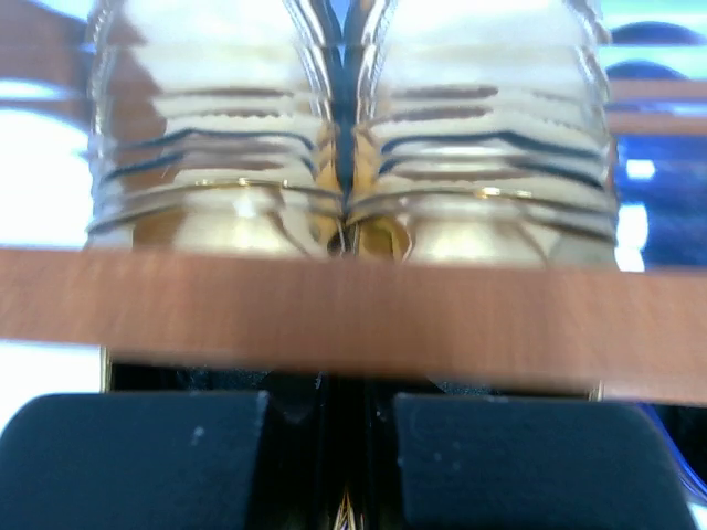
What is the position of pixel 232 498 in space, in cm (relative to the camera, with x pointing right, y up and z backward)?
(-0.9, -1.7, -3.2)

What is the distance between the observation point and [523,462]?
3.2 cm

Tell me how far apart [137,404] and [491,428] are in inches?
1.11

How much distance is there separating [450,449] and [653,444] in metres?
0.016

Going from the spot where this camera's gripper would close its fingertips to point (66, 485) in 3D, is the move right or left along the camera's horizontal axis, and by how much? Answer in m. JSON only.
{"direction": "left", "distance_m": 0.017}

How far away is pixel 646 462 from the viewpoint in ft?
0.104

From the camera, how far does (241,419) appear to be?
36mm

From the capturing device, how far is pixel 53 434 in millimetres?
33

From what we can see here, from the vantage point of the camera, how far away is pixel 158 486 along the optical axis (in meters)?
0.030

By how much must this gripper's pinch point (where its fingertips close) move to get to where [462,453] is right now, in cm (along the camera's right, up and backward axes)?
(1.1, 0.4, 11.7)

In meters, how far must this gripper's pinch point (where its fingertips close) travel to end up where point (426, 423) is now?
0.115

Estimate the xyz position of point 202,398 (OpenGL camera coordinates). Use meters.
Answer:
(-0.012, -0.011, -0.035)

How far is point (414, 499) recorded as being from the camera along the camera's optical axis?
0.032m

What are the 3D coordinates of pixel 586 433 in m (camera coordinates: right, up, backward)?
(0.018, -0.013, -0.033)

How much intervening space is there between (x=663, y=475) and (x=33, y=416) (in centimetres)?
4.8

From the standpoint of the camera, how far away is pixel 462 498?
3.0cm

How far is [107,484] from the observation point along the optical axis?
0.031 m

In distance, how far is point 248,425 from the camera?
3.6cm
